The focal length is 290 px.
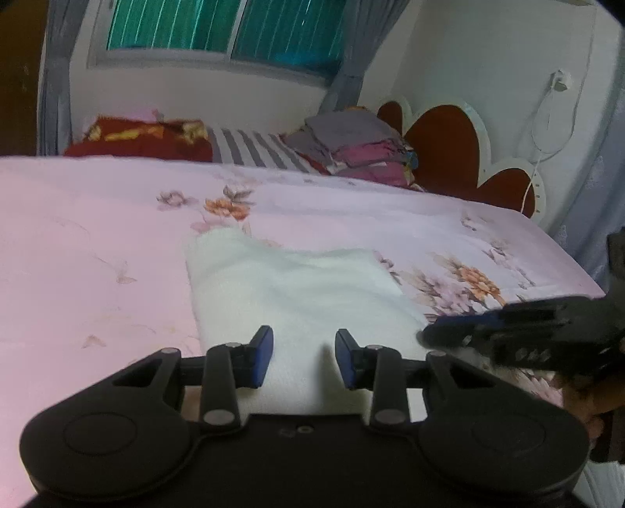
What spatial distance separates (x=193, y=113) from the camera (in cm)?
144.2

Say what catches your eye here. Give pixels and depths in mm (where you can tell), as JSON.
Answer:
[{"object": "white cloth", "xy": [296, 289]}, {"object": "pink floral bedsheet", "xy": [97, 242], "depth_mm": 237}]

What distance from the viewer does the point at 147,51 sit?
109.0 cm

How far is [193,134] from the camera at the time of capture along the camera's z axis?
1.03 m

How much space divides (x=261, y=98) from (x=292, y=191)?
56.83 inches

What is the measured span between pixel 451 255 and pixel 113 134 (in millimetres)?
1254

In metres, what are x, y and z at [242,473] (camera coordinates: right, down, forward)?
(-0.012, 0.039, 0.043)

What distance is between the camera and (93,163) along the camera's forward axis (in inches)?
13.65

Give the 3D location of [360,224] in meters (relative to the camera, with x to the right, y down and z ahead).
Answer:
(0.080, -0.061, 0.432)

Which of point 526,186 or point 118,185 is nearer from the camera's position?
point 118,185

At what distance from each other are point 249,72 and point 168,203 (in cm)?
154.6

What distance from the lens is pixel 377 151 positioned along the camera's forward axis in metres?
1.37

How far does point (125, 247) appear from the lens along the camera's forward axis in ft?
0.81

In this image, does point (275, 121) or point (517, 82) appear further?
point (275, 121)

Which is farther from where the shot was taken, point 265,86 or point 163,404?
point 265,86

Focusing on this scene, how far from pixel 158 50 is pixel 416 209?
5.283ft

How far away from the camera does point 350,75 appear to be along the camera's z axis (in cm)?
157.6

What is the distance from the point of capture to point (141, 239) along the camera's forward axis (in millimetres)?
262
